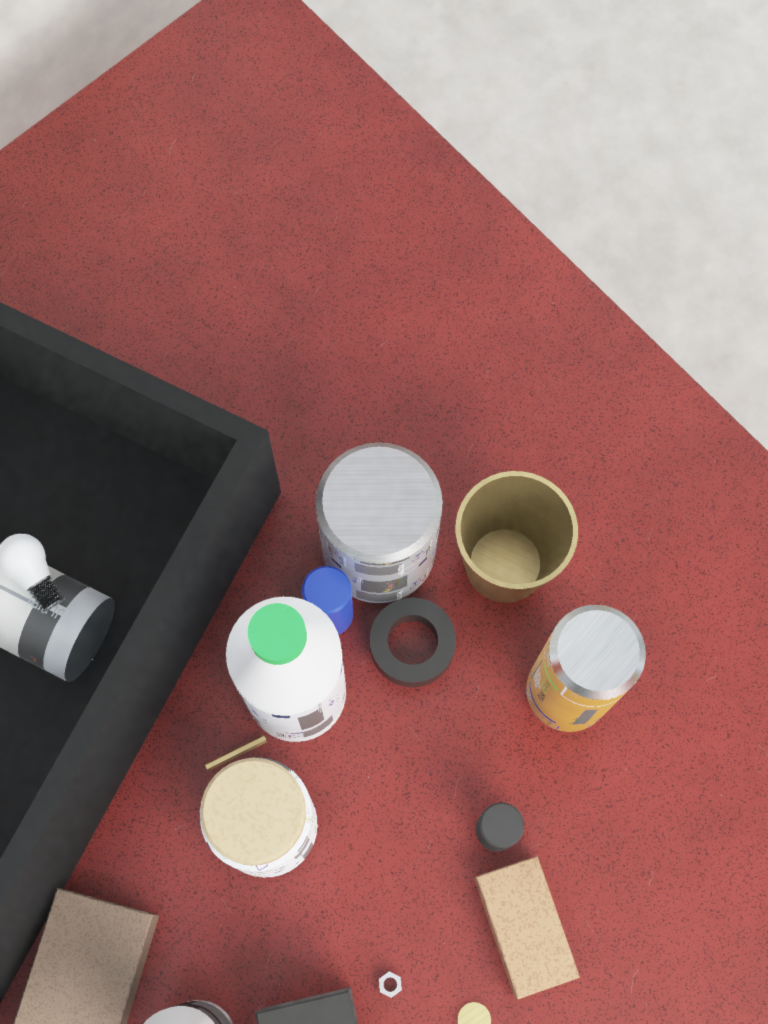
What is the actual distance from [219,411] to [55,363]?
0.372 ft

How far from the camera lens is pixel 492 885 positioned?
0.850 meters

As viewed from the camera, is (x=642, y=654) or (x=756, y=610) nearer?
(x=642, y=654)

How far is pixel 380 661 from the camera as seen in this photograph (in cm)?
89.2

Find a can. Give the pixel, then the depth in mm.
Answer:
(379, 520), 824 mm

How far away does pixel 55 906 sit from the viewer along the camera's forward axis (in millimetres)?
841

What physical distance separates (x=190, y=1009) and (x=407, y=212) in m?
0.549

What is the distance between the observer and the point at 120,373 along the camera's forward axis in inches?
33.03

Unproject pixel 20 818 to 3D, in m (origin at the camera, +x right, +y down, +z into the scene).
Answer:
(-0.225, 0.189, 0.879)

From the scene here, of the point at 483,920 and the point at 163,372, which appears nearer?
the point at 483,920

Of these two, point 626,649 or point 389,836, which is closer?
point 626,649

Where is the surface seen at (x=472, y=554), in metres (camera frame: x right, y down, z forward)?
(0.058, 0.028, 0.928)

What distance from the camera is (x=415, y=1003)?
852 millimetres

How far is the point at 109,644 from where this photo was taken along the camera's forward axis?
35.87 inches

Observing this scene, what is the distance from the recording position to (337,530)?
32.37 inches

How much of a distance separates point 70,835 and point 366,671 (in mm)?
209

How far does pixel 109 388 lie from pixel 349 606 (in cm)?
19.6

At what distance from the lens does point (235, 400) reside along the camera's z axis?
96.3 centimetres

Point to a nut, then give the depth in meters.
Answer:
(392, 992), 0.847 meters
